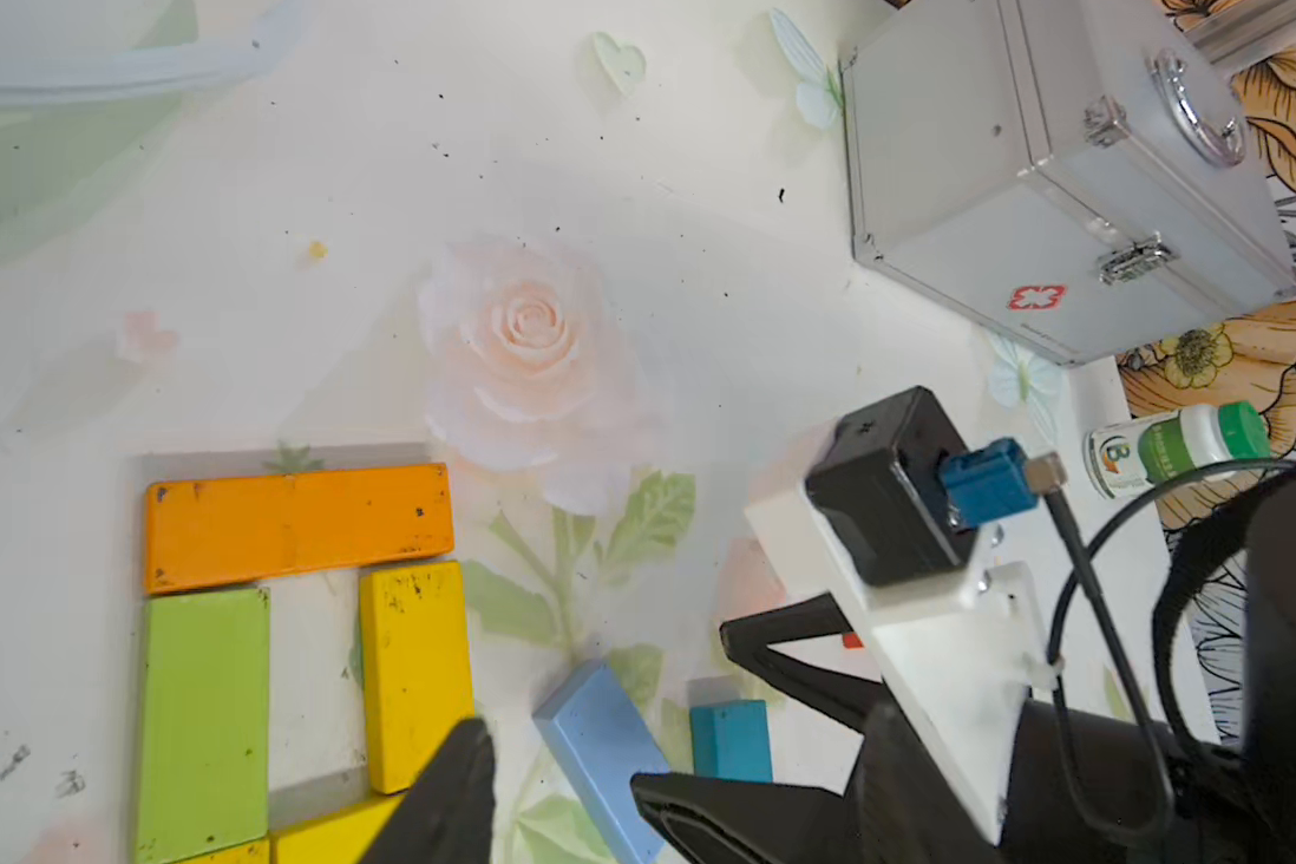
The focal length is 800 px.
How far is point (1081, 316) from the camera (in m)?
0.549
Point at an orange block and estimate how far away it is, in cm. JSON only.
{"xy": [242, 528], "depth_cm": 23.2}
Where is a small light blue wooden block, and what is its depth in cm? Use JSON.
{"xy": [588, 719], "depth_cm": 27.6}
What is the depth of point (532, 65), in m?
0.383
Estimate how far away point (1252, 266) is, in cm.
48.9
